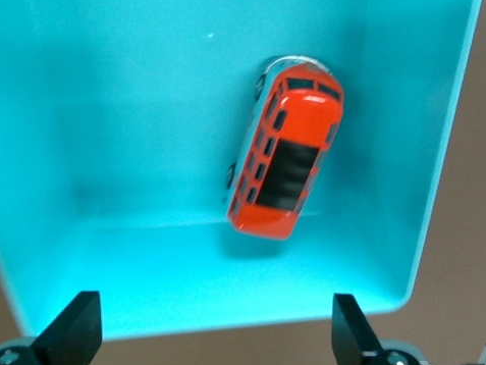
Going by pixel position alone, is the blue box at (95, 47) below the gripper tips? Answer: No.
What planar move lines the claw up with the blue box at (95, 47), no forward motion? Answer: Left 86 mm and up 121 mm.
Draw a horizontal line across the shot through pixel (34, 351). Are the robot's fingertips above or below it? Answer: Above.
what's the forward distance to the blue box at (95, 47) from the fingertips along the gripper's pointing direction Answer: ~107 mm.
